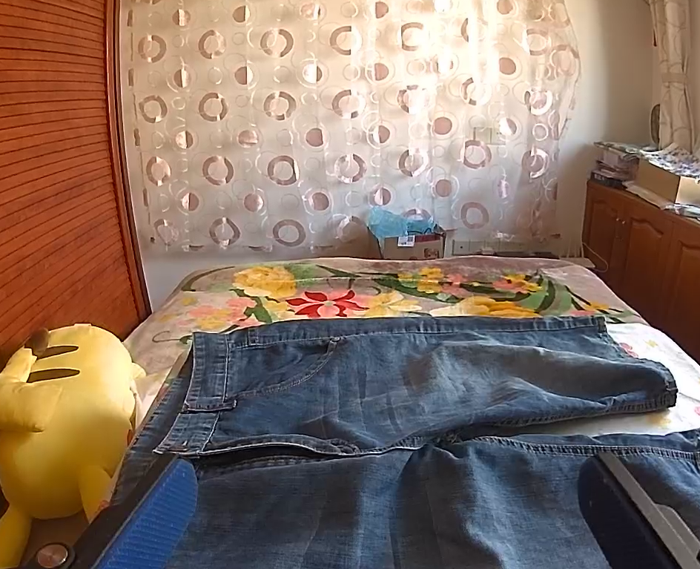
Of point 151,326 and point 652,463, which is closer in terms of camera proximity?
point 652,463

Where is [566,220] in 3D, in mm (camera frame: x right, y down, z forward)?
(1125, -358, 2219)

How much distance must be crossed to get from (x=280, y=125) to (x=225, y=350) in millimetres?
1735

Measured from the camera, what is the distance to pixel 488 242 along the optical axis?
222.3 cm

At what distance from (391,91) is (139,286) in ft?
4.58

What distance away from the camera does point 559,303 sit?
50.23 inches

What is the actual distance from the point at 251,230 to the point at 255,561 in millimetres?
2046

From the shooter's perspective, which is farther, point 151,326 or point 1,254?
point 151,326

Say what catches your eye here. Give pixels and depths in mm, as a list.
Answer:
- floral bedspread [397,295]: 1351 mm

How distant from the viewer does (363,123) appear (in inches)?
80.85

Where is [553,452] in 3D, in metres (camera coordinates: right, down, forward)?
(0.160, 0.131, 0.320)

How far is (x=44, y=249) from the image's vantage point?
0.84 metres

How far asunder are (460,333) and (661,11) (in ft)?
7.17

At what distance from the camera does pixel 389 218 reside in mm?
2088

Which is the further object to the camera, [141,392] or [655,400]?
[141,392]

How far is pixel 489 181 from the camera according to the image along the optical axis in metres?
2.14

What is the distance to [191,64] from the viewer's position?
191.1cm

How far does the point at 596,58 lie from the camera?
1.92m
